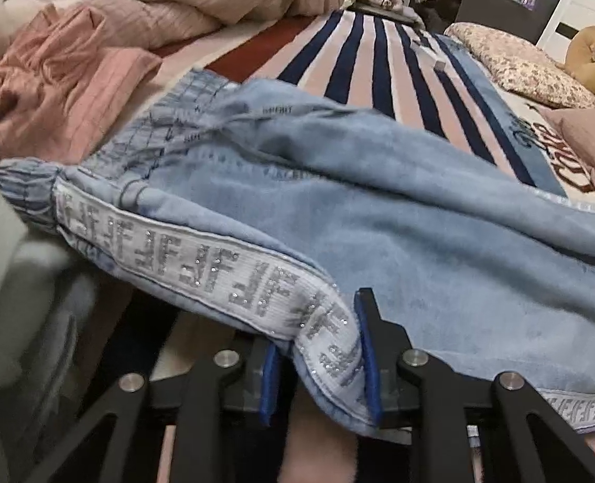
| d_depth(the spot at column 355, row 89, the spot at column 392, row 426) | 0.359 metres. |
| the spot at column 551, row 316 observed depth | 0.195 metres. |
| estimated depth of the spot at column 101, row 391 | 0.129 metres. |
| depth of the spot at column 305, row 216 | 0.215 metres. |
| range to the spot at column 288, row 90 | 0.278 metres. |
